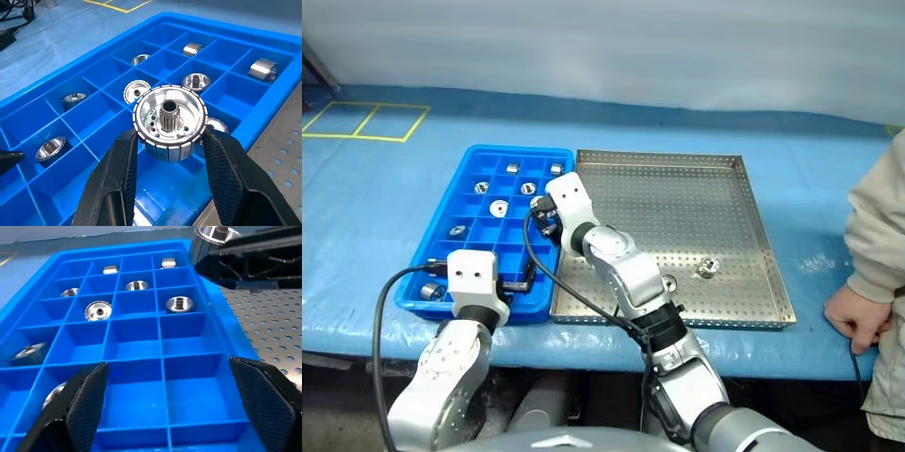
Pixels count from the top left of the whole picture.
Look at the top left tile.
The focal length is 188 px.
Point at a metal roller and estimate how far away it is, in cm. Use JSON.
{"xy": [170, 119], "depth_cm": 9.7}
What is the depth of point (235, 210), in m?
0.065
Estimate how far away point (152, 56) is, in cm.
27.0
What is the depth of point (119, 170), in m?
0.068
